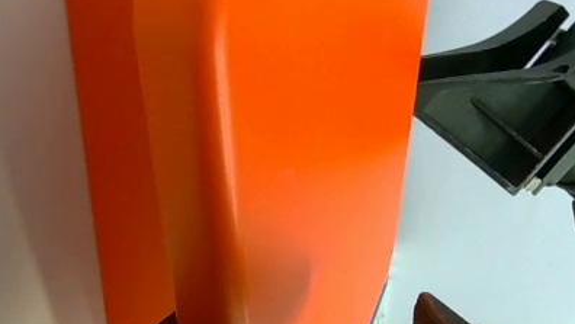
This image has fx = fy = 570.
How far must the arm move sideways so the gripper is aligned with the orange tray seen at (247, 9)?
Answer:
Roughly 0.8 centimetres left.
